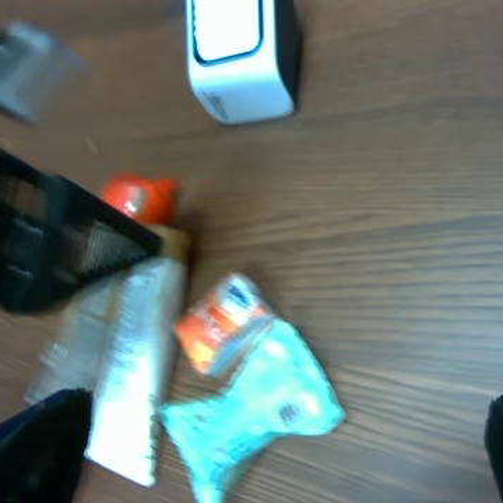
Right now, the package at pixel (x=275, y=403) is 236 mm from the gripper tips.
The gripper is lined up with the small white box at pixel (x=245, y=39) once it moves 40 mm left and 74 mm up.
In the gripper's forward direction, the gap from the tips to the small white box at pixel (x=245, y=39) measures 353 mm.
